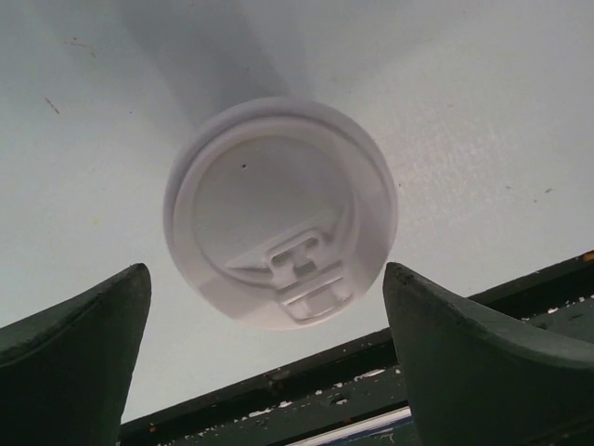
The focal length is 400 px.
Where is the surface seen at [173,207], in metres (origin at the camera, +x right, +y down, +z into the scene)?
(-0.045, -0.005, 0.141)

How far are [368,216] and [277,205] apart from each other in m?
0.034

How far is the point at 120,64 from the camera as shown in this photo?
0.214 m

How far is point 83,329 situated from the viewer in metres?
0.093

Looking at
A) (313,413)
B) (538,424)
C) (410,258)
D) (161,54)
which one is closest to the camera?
(538,424)

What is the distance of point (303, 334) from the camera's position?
29.8 centimetres

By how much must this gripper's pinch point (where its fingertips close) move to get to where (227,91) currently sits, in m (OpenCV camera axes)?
(-0.028, -0.092, 0.074)

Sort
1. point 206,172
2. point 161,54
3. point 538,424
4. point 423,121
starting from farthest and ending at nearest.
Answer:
point 423,121
point 161,54
point 206,172
point 538,424

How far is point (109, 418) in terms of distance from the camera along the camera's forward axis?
109 mm

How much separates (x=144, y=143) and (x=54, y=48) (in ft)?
0.224

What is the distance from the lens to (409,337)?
124 mm

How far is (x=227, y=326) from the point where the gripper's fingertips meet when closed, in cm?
16.1

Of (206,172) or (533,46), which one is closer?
(206,172)

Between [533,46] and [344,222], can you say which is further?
[533,46]

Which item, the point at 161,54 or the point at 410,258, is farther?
the point at 410,258

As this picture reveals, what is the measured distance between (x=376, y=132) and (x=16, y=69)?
0.208m

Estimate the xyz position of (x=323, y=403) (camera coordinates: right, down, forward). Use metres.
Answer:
(0.021, 0.148, 0.327)

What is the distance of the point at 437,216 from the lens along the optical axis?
0.260 m

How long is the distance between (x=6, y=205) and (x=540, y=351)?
0.961 ft

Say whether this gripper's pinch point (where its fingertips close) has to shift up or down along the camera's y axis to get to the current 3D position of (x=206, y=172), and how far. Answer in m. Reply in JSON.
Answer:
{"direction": "up", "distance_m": 0.036}

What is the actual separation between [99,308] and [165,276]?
17.7 cm

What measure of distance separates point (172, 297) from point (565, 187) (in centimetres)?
26.7

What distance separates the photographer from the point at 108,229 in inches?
10.10

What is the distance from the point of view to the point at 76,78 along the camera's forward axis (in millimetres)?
216

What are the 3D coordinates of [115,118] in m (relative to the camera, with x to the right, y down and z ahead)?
(-0.107, -0.061, 0.227)

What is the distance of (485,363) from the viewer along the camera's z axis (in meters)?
0.082

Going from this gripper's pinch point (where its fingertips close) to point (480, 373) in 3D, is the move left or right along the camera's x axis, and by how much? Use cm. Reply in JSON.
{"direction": "right", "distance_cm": 4.9}
